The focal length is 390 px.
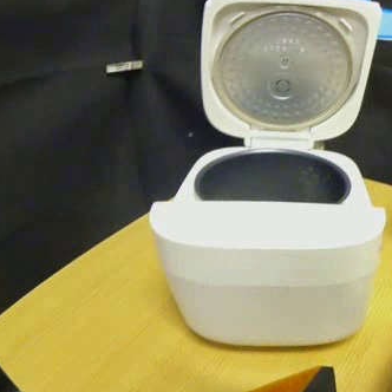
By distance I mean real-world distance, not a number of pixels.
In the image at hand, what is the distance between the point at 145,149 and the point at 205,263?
825mm

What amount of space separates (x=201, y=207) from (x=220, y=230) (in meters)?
0.038

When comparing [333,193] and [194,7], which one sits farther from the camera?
[194,7]

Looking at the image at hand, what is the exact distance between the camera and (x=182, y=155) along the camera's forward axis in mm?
1098

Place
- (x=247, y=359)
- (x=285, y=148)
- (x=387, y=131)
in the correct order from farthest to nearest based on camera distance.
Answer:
1. (x=387, y=131)
2. (x=285, y=148)
3. (x=247, y=359)

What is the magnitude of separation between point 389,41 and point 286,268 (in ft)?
2.044

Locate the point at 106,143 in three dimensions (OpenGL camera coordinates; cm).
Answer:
(-27.0, 15.7, -105.8)

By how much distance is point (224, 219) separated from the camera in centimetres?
33.9

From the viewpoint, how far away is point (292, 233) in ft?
1.012

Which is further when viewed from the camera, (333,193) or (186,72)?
(186,72)

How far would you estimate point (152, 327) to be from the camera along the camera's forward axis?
1.546ft

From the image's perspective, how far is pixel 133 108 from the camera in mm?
1072

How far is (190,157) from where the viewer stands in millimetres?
1094

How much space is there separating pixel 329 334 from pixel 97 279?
363 millimetres

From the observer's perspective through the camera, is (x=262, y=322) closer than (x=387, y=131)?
Yes

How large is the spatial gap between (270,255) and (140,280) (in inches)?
11.84

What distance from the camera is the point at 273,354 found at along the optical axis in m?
0.402

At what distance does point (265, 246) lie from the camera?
1.005ft

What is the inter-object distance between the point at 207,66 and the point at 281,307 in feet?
1.210

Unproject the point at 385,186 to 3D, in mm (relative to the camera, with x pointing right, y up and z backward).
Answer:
(398, 25, -723)

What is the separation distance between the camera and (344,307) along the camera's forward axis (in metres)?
0.336

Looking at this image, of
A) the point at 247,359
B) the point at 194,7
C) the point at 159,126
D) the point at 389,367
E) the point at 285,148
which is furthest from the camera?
the point at 159,126

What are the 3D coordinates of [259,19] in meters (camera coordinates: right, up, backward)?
(0.056, 0.261, -0.455)
